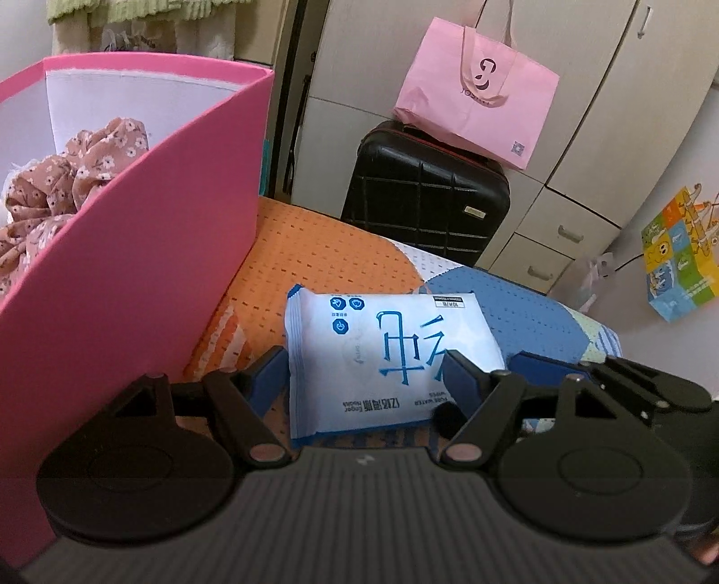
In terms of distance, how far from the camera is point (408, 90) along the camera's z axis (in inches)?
24.10

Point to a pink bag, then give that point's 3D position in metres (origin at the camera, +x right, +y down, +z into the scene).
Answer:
(481, 99), at (0.247, -0.372, 0.598)

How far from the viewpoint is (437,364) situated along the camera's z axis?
161 millimetres

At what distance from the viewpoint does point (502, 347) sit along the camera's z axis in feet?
0.649

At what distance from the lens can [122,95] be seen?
13.3cm

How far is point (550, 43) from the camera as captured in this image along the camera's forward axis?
0.548 metres

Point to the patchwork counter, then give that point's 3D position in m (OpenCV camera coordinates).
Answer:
[327,251], at (-0.022, -0.017, 0.213)

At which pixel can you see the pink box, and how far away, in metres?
(134,279), 0.077 metres

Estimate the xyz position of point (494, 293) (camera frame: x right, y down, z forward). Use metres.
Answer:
(0.096, 0.012, 0.231)

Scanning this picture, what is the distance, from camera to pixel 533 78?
1.833 ft

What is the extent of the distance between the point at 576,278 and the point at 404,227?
0.642m

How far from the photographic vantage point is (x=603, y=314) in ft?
2.741

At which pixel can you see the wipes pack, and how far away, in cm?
(391, 359), 15.5 cm

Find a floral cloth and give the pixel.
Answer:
[67, 179]

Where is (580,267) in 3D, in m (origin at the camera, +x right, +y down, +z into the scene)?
(0.707, -0.034, 0.924)

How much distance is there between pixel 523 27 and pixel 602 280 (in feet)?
2.538

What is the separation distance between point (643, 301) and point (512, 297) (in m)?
0.783

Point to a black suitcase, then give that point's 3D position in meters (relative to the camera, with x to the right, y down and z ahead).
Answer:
[427,197], at (0.136, -0.167, 0.680)

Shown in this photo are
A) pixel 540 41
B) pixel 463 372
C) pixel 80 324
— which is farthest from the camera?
pixel 540 41

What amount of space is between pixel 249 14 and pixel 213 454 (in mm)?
1094

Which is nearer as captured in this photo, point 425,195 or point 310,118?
point 425,195

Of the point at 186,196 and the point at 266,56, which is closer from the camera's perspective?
the point at 186,196

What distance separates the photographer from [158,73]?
0.410 feet
